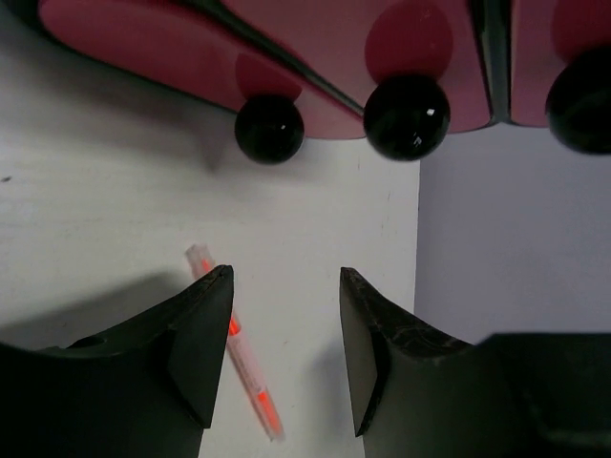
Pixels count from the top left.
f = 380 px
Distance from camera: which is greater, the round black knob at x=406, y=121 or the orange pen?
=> the orange pen
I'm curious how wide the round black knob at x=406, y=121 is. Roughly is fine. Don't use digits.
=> three centimetres
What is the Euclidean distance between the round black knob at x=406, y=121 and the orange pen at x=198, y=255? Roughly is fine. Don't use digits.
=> eleven centimetres
